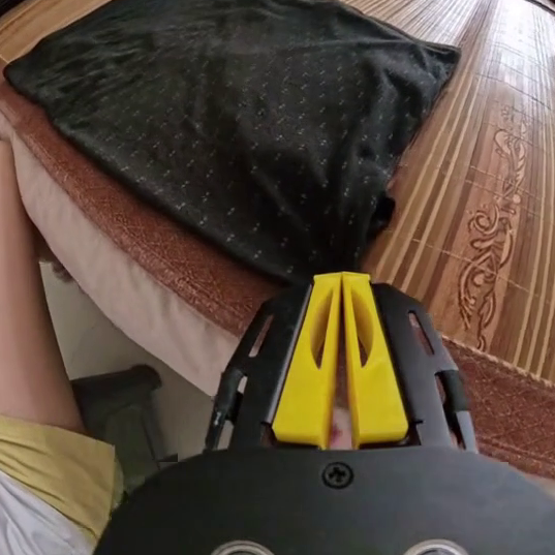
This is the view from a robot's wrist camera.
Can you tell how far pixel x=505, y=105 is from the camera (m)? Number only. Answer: 0.261
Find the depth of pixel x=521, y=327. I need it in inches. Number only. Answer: 7.1
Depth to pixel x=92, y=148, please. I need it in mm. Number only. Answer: 280
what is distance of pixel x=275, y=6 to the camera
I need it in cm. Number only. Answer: 36.4
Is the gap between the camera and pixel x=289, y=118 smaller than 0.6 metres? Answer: Yes
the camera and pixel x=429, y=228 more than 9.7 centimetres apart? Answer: Yes
